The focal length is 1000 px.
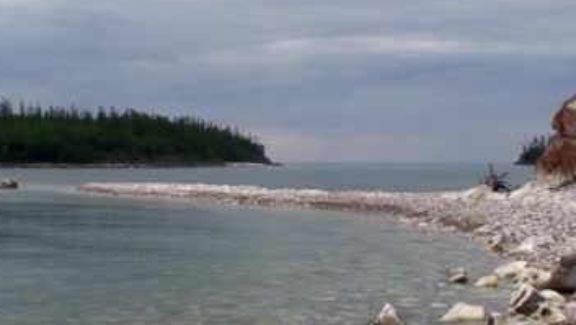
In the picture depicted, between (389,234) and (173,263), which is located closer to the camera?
(173,263)

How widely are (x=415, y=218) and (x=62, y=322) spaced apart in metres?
35.0

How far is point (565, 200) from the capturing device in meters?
48.2

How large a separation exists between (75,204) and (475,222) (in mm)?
36471

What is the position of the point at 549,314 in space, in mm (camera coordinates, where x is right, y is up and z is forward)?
(5013, -2918, 19556)

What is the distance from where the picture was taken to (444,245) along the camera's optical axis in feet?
121

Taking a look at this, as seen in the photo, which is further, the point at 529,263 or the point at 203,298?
the point at 529,263

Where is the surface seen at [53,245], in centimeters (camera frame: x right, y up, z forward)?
(-912, -323, 3844)

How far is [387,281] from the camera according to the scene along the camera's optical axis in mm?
26050

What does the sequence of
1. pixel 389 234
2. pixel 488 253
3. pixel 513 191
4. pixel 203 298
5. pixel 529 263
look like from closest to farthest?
pixel 203 298 < pixel 529 263 < pixel 488 253 < pixel 389 234 < pixel 513 191

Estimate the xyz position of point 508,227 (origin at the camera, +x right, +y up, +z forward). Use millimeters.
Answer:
(8590, -2548, 39592)

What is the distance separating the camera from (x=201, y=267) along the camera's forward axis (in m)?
30.3

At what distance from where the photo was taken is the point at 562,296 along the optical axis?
21615 millimetres

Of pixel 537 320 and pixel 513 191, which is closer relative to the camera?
pixel 537 320

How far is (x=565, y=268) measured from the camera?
73.2ft

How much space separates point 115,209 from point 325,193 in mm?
17713

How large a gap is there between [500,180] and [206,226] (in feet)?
87.9

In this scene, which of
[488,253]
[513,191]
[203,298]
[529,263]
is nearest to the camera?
[203,298]

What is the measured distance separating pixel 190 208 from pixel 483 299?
45.7m

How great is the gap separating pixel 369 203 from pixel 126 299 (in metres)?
42.3

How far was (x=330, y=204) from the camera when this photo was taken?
66710mm

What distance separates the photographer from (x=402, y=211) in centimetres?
5745

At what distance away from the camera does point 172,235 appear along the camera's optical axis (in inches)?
1689
